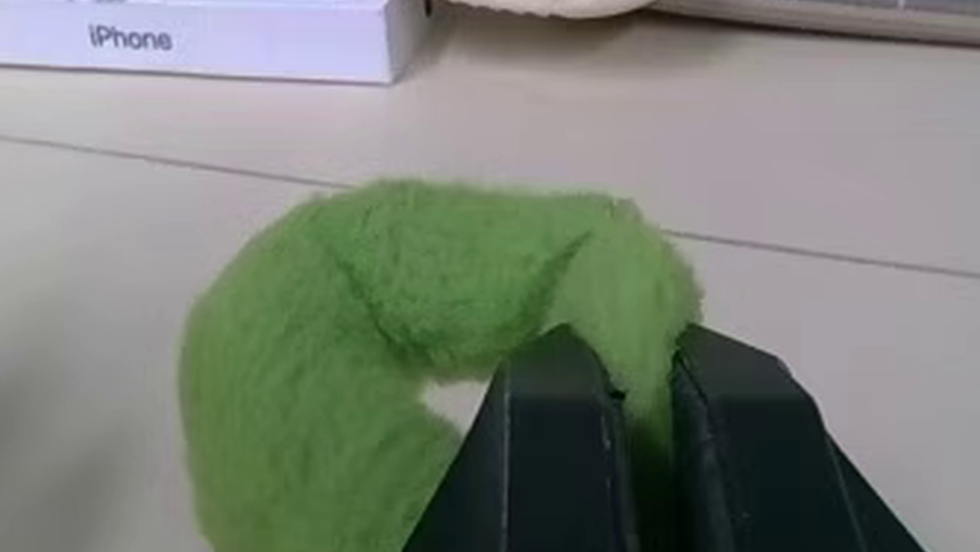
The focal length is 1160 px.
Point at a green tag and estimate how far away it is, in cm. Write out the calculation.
Position in the image: (374, 359)
Edges: (192, 478), (662, 231)
Size in pixels = √((662 - 192)² + (478 - 231)²) = 531 px
Real size ≈ 4.7 cm
Distance from the camera = focal length × real size / size in pixels = 1160 × 4.7 / 531 = 10.3 cm
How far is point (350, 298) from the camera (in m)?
0.106
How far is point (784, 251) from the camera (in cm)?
27.9
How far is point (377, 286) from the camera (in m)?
0.105
